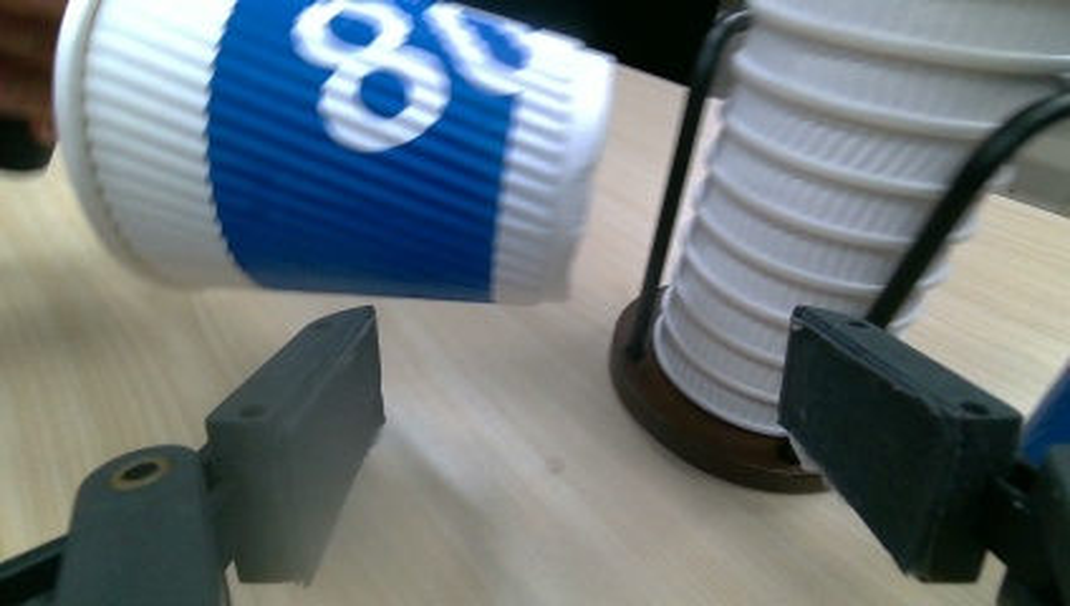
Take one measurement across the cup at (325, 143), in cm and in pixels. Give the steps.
Actual size: about 9.2 cm
Opposite edges: (61, 127), (597, 160)
Apparent size = sqrt((597 - 61)^2 + (160 - 127)^2) = 537 px
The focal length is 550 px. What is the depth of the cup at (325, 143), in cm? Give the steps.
Distance = focal length * actual size / apparent size = 550 * 9.2 / 537 = 9.4 cm
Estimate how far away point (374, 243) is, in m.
0.10
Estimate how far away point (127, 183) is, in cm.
9.6
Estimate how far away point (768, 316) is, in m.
0.16
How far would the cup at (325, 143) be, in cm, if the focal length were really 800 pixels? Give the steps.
Distance = focal length * actual size / apparent size = 800 * 9.2 / 537 = 13.7 cm
